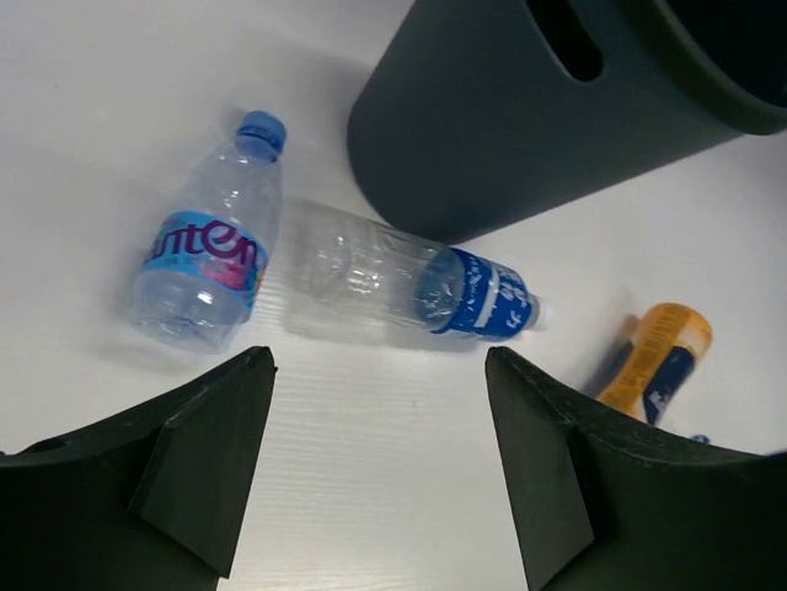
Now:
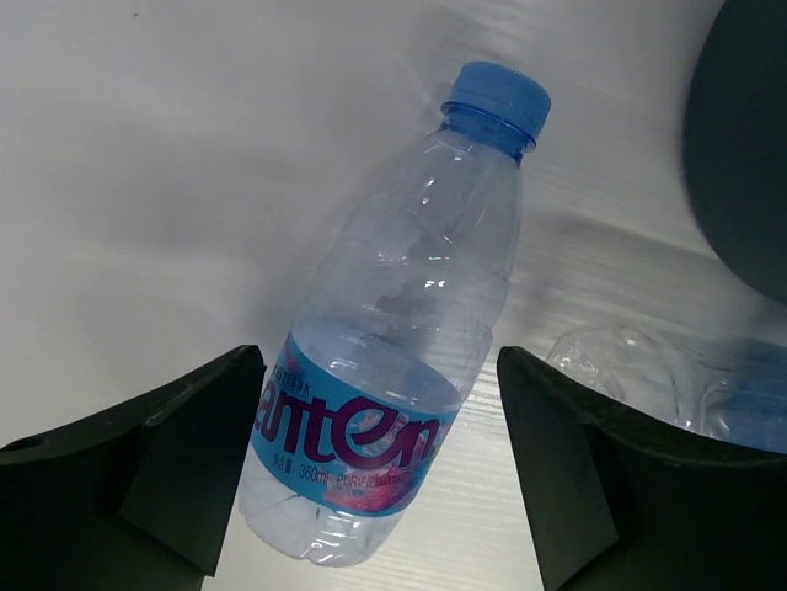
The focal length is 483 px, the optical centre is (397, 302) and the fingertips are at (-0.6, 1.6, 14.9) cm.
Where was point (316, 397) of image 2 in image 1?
[190, 223]
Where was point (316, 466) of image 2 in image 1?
[193, 256]
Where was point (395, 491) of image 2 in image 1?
[238, 280]
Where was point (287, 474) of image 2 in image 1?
[174, 265]
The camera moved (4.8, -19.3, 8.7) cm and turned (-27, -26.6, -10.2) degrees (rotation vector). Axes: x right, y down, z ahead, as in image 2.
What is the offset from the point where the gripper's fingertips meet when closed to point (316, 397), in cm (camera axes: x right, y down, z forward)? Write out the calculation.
Match in image 1: (190, 223)
Lens distortion: small
Without the rotation = (190, 223) rotated by (27, 26.6, 10.2) degrees = (453, -58)
Parallax in y = -58 − 397 = -455 px
Pixels from centre = -58 − 302 = -360 px
Depth = (focal length × move down − pixels from centre × move ahead) ÷ parallax = (483 × (-19.3) − (-360) × 8.7) ÷ (-455) = (-9321.9 − (-3132)) ÷ (-455) = -6189.9 ÷ (-455) = 13.6 cm
Right of the camera = (x − centre x) × depth ÷ focal length = (316 − 397) × 13.6 ÷ 483 = -2.3 cm
Down from the camera = (y − centre y) × depth ÷ focal length = (397 − 302) × 13.6 ÷ 483 = 2.7 cm
From the fingertips = (right, down, depth) − fingertips = (-2.3, 2.7, 13.6) − (-0.6, 1.6, 14.9) = (-1.7, 1.1, -1.3) cm
Between the fingers? yes
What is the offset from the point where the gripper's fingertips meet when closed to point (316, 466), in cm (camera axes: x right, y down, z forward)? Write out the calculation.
Match in image 1: (193, 256)
Lens distortion: small
Without the rotation = (193, 256) rotated by (27, 26.6, 10.2) degrees = (452, -13)
Parallax in y = -13 − 466 = -479 px
Pixels from centre = -13 − 302 = -315 px
Depth = (focal length × move down − pixels from centre × move ahead) ÷ parallax = (483 × (-19.3) − (-315) × 8.7) ÷ (-479) = (-9321.9 − (-2740.5)) ÷ (-479) = -6581.4 ÷ (-479) = 13.7 cm
Right of the camera = (x − centre x) × depth ÷ focal length = (316 − 397) × 13.7 ÷ 483 = -2.3 cm
Down from the camera = (y − centre y) × depth ÷ focal length = (466 − 302) × 13.7 ÷ 483 = 4.7 cm
From the fingertips = (right, down, depth) − fingertips = (-2.3, 4.7, 13.7) − (-0.6, 1.6, 14.9) = (-1.7, 3.1, -1.2) cm
Between the fingers? maybe
